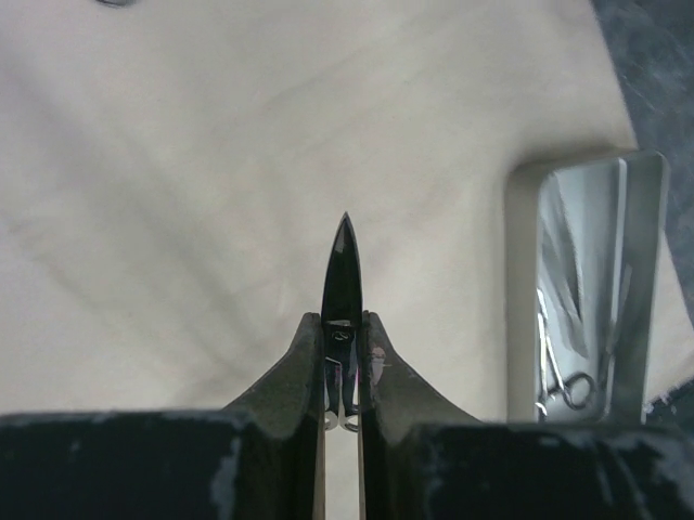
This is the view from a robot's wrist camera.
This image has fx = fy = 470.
The distance between the lens and the spot at pixel <217, 296> is 0.231 meters.
Comparing the spot at pixel <175, 216> with the spot at pixel <652, 74>, the nearer to the camera is the spot at pixel <175, 216>.
Straight-line distance, the spot at pixel <217, 296> to the spot at pixel <309, 272>: 0.047 meters.
The spot at pixel <309, 272> lies at roughly 0.242 meters from the camera.
In camera coordinates, the spot at pixel <114, 408> has a depth of 0.230 meters.
